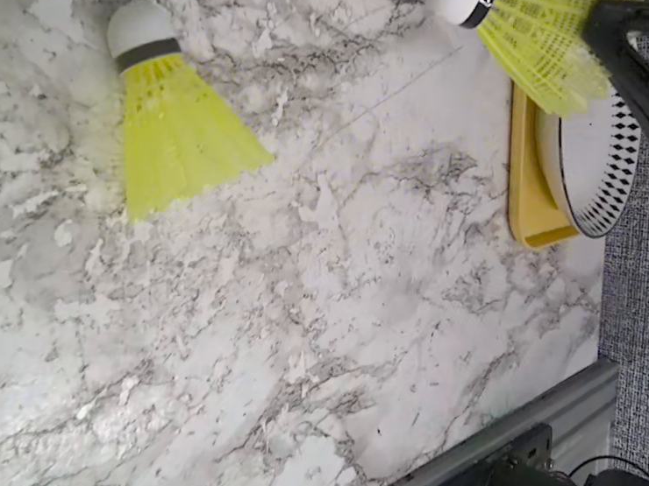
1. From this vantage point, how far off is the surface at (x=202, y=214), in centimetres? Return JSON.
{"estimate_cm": 28.4}
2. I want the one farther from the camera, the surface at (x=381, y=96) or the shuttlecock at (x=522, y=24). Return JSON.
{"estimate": "surface at (x=381, y=96)"}
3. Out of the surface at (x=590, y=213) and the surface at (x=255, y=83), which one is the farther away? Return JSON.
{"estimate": "surface at (x=590, y=213)"}
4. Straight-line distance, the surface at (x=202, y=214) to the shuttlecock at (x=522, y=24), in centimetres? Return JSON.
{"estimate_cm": 16.4}
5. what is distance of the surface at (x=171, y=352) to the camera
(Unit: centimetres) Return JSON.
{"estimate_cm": 28.3}
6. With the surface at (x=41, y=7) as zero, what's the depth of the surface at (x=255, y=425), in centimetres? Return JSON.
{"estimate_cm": 10.6}
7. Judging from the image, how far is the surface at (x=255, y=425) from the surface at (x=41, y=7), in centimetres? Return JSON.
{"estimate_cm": 21.6}
